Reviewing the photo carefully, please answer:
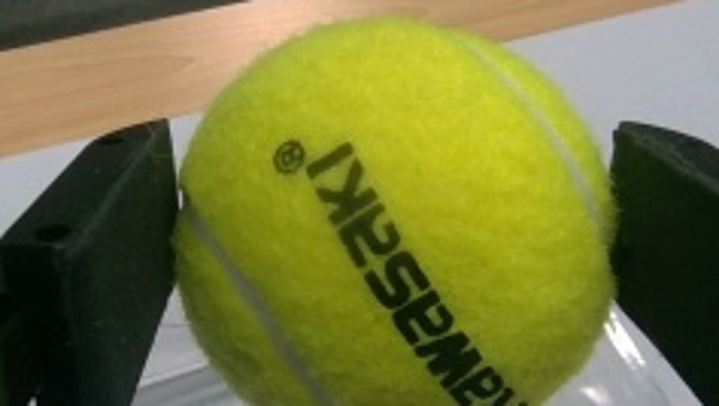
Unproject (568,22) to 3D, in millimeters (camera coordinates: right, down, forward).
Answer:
(129, -111, 410)

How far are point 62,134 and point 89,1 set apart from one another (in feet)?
4.042

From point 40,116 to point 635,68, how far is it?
12.49 inches

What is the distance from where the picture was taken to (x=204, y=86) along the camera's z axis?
363 millimetres

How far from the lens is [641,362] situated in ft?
0.836

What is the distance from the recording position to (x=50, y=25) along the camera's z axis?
1.371 meters

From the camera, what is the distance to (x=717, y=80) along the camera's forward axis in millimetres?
353

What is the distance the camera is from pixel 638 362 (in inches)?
10.03

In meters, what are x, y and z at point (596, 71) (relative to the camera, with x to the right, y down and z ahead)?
(0.125, -0.070, 0.352)

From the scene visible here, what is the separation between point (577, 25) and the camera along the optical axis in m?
0.374

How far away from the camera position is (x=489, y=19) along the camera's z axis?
0.408m

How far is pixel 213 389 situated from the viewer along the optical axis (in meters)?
0.240

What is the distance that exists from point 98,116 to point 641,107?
282 millimetres

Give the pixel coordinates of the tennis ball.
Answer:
[395, 231]
